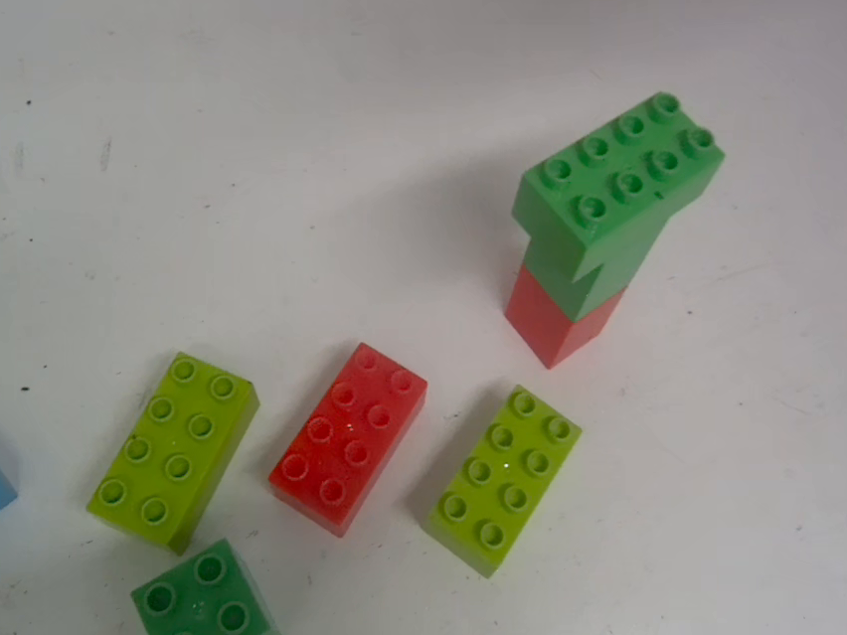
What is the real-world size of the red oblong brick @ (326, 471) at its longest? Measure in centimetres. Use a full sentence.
The longest measurement of the red oblong brick @ (326, 471) is around 6.5 cm.
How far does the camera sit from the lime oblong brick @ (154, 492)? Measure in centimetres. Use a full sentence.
From the lens, the lime oblong brick @ (154, 492) is about 23.7 cm away.
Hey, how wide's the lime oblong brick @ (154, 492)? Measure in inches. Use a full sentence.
In reality, the lime oblong brick @ (154, 492) is 1.4 in wide.
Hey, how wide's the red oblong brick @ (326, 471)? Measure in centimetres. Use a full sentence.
The span of the red oblong brick @ (326, 471) from edge to edge is 3.2 cm.
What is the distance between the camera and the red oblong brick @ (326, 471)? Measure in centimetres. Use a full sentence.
From where the picture was taken, the red oblong brick @ (326, 471) is about 24.7 cm away.
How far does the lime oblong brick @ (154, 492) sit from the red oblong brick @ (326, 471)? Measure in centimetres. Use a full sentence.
The real-world distance between the red oblong brick @ (326, 471) and the lime oblong brick @ (154, 492) is approximately 6.0 cm.
